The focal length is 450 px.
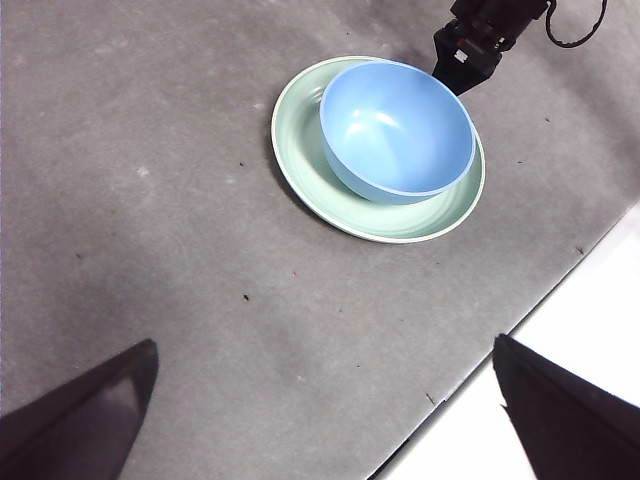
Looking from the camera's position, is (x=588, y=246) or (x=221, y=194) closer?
(x=221, y=194)

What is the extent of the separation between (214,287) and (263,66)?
23.7 centimetres

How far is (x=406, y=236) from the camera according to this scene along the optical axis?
0.383 metres

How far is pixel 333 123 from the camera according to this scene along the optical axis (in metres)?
0.407

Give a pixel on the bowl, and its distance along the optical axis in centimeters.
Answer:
[395, 130], 44.2 centimeters

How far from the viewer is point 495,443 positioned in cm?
33.8

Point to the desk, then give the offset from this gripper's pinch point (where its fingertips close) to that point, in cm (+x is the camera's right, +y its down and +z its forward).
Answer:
(150, 200), offset (-14.2, -6.2, 23.9)

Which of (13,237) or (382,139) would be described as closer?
(13,237)

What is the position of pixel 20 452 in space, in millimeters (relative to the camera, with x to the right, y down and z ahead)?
(-51, 35, 75)

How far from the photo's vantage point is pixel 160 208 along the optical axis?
1.183 feet

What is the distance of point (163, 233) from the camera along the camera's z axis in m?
0.353

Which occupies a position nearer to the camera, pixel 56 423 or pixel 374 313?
pixel 56 423

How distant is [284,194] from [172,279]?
0.383ft

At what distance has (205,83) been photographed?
1.398 ft

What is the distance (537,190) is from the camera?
461 millimetres

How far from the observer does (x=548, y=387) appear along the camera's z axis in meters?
0.094

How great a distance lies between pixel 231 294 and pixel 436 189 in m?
0.180

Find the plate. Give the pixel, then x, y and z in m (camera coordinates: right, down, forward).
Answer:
(300, 160), at (-0.024, -0.070, 0.398)

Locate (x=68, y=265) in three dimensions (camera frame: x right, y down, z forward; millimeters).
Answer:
(-185, 18, 327)

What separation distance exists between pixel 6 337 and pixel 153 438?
0.386 ft
